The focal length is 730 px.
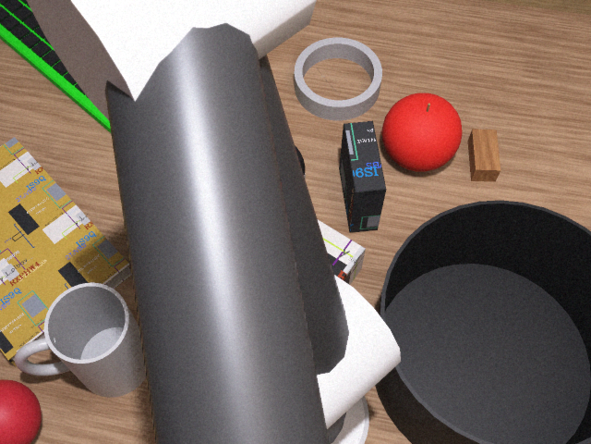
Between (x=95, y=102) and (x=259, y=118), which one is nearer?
(x=259, y=118)

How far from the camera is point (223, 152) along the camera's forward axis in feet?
0.795

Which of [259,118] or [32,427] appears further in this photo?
[32,427]

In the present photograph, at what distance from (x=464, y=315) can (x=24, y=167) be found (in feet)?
1.483

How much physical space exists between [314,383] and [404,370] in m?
0.420

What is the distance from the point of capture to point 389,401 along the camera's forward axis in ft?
1.996

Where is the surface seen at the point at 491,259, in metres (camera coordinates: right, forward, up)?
(0.182, 0.688, -0.035)

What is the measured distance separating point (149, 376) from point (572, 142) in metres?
0.634

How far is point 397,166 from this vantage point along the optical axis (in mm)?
754

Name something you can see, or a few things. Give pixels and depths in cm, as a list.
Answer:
- book (12, 243): 69.0 cm
- box (361, 177): 65.5 cm
- pot (514, 328): 66.9 cm

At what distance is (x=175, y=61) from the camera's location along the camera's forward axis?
0.245m

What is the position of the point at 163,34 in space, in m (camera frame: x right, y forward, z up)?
(-0.044, 0.243, 0.062)

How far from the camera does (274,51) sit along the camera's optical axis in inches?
32.46

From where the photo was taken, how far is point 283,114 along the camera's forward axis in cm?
32.3

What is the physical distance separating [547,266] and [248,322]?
0.488 metres

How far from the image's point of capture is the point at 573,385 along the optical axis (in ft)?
2.119

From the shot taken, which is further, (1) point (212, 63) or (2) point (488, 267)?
(2) point (488, 267)

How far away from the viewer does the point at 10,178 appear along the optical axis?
723 mm
